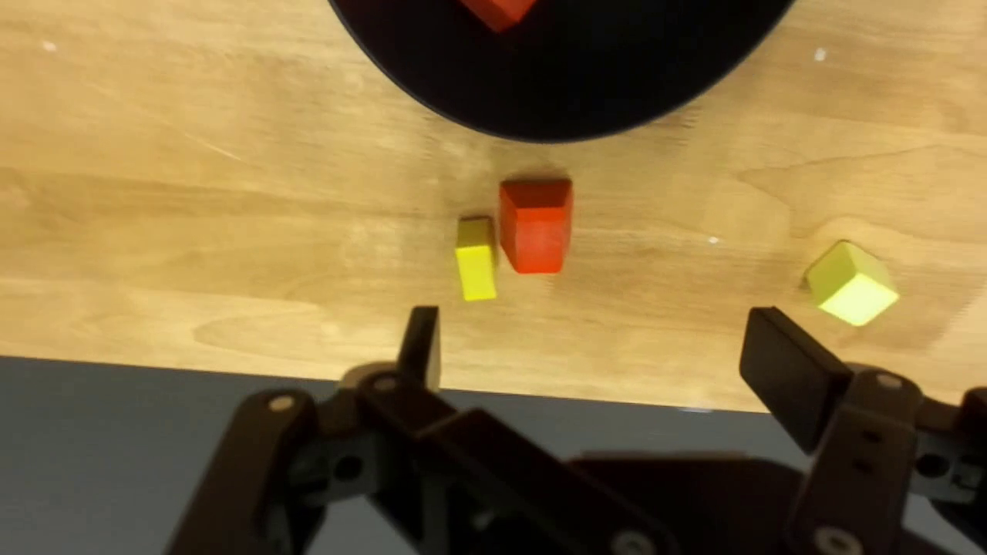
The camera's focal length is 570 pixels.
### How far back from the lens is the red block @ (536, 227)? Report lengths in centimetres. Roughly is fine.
28 centimetres

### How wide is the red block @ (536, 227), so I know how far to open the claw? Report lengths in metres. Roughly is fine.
0.04 metres

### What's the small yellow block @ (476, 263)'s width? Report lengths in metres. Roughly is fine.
0.02 metres

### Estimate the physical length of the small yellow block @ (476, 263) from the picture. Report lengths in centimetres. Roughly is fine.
5 centimetres

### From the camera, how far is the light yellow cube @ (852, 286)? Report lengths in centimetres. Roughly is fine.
31 centimetres

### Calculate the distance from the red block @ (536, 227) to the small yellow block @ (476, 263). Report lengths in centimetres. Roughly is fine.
4 centimetres

